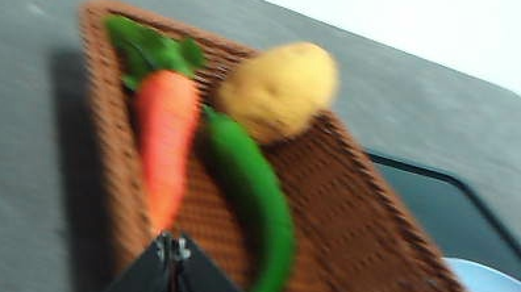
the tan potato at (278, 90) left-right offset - right: 0.07 m
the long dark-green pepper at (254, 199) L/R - right
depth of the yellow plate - not in view
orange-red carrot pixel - (166, 140)
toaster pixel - not in the image
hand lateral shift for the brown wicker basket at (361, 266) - right: 0.11 m
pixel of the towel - not in the image
